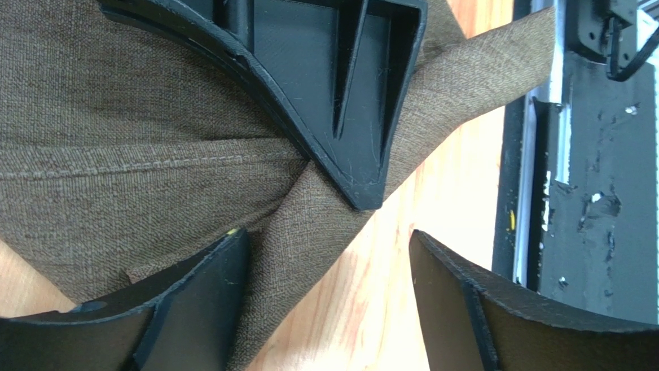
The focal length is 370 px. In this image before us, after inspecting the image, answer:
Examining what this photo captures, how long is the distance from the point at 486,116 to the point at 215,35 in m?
0.180

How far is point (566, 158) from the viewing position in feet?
0.820

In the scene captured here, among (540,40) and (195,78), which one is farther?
(540,40)

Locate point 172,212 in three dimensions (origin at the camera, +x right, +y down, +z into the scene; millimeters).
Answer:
(-65, 11, 151)

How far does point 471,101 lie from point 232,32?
0.119 meters

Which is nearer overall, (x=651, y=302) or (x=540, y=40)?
(x=540, y=40)

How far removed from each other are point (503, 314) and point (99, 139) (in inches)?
5.97

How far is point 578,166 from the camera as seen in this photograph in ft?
0.828

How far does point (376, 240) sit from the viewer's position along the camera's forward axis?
7.32 inches

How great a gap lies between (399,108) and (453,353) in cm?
8.8

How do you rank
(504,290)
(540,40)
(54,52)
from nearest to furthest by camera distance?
(504,290), (54,52), (540,40)

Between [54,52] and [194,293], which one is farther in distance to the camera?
[54,52]

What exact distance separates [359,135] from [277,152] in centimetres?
4.6

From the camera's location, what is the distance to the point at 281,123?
0.144 meters

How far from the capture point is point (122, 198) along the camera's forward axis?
145mm

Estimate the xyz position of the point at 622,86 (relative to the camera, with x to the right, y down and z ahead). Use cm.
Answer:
(22.6, -7.6, 28.1)

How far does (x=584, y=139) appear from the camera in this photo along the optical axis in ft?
0.849

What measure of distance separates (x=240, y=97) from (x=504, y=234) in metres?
0.179

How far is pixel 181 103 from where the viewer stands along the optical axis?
15.9 centimetres

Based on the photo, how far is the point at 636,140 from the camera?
0.277 m

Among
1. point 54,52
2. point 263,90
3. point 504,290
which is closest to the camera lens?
point 504,290

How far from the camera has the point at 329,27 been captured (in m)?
0.128

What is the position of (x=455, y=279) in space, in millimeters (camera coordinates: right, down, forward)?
(35, 26, 99)
